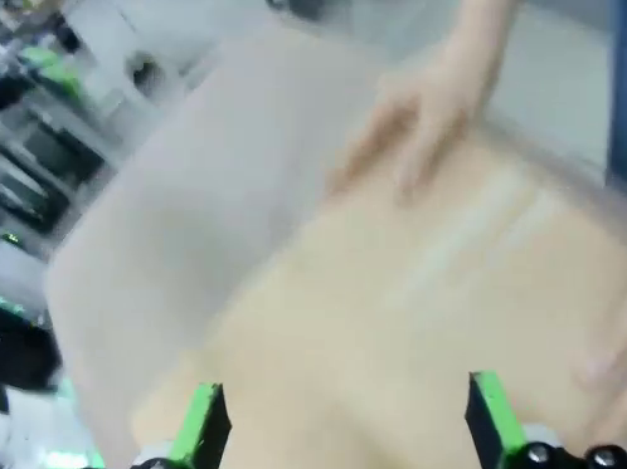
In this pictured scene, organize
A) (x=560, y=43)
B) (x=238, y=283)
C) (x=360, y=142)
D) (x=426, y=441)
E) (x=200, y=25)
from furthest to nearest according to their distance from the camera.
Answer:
1. (x=200, y=25)
2. (x=560, y=43)
3. (x=238, y=283)
4. (x=360, y=142)
5. (x=426, y=441)

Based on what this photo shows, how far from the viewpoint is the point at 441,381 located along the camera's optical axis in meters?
0.255

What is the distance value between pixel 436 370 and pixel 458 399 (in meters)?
0.023

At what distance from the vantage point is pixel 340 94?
546 millimetres

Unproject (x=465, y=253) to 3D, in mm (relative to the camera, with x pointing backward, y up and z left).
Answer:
(-283, -12, -97)

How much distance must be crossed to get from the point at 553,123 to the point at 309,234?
4.281ft

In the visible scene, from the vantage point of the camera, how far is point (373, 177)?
0.342 meters

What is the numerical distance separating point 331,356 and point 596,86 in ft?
4.975

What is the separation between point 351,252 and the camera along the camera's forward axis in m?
0.322

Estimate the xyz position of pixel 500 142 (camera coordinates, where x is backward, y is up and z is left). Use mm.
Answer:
(-349, 77, -153)

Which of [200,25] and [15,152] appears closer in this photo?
[15,152]

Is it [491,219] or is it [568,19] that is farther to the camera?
[568,19]

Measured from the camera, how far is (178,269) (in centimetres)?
53.9

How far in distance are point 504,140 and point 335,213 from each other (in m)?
0.154

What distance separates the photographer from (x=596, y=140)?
123.2 cm

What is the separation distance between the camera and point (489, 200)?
290 mm

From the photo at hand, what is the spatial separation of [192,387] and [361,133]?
0.770 feet

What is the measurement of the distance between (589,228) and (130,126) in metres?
2.597

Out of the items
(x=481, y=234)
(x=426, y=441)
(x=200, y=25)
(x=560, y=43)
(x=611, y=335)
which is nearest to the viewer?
(x=611, y=335)

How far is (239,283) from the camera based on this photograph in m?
0.487

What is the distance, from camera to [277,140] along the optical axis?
559 millimetres

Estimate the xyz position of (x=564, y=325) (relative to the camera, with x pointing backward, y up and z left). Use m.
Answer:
(-0.235, -0.052, -0.147)

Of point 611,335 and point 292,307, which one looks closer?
point 611,335
